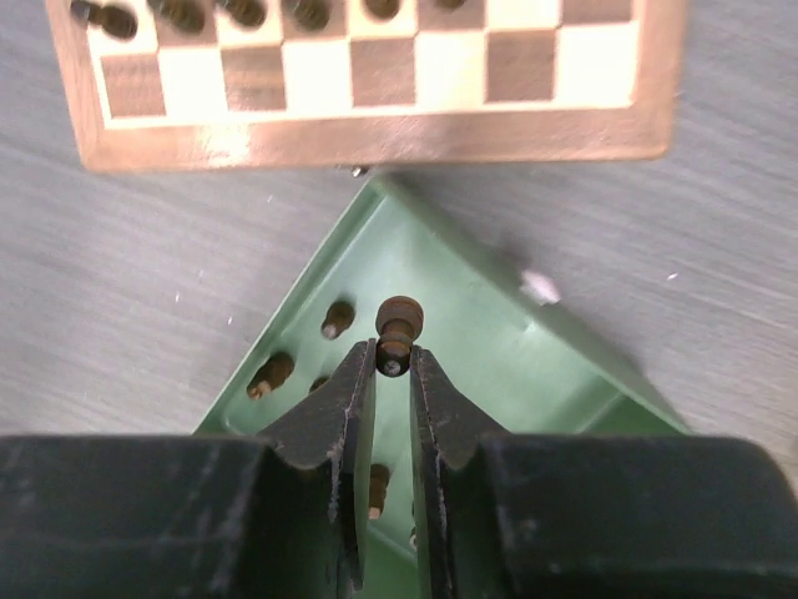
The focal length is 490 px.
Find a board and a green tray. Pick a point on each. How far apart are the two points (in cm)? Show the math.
Board: at (486, 80), depth ≈ 21.6 cm
Green tray: at (528, 362), depth ≈ 27.7 cm
Gap in the image plane ≈ 13.7 cm
Depth gap = 27.7 - 21.6 = 6.1 cm
Distance = √(gap in the image plane² + depth gap²) = √(13.7² + 6.1²) = 15.0 cm
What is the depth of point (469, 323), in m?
0.28
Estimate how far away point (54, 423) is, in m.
0.33
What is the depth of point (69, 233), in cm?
28.8
